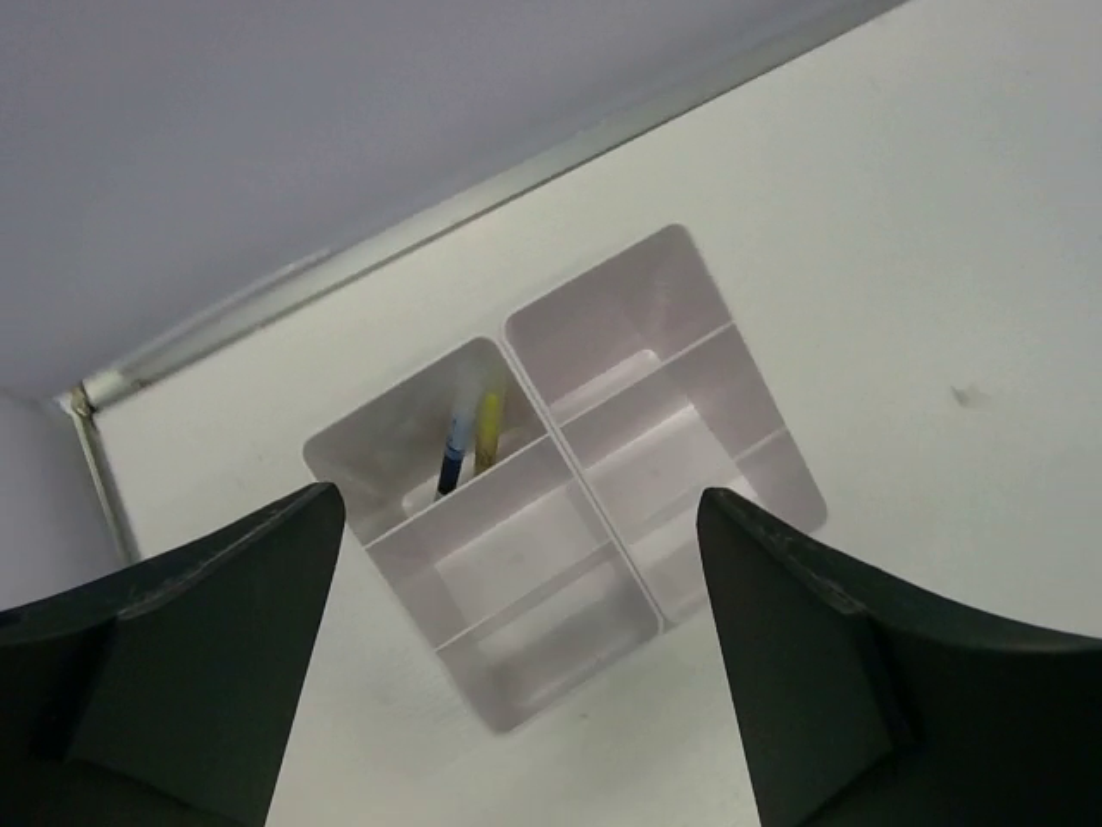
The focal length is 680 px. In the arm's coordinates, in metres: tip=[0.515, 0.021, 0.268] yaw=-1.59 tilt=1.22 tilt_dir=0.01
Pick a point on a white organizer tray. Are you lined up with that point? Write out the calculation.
White organizer tray: pixel (557, 560)
Spot straight below the gripper: (566, 596)
Error right in the image ≈ -0.004 m
Error up in the image ≈ 0.020 m
Image right, in the arm's axes = (cos(yaw), sin(yaw)) = (cos(-1.59), sin(-1.59)) = (-0.019, -1.000)
Image up, in the arm's axes = (-sin(yaw), cos(yaw)) = (1.000, -0.019)
Move = error right * image right + error up * image up = -0.004 * (-0.019, -1.000) + 0.020 * (1.000, -0.019) = (0.020, 0.004) m
Target = tip + move = (0.515, 0.021) + (0.020, 0.004) = (0.535, 0.025) m
Distance to move = sqrt(0.020^2 + 0.004^2) = 0.02040 m
Lined up (within 0.02 m)? 0.02040 >= 0.02, so no
